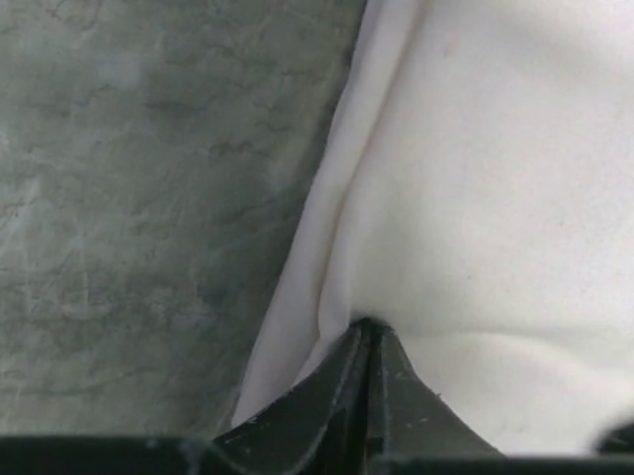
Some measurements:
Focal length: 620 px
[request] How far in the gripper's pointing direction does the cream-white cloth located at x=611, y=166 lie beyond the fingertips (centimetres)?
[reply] The cream-white cloth: 3.9 centimetres.
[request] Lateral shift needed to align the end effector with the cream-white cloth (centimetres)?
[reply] 6.1 centimetres right, more or less.
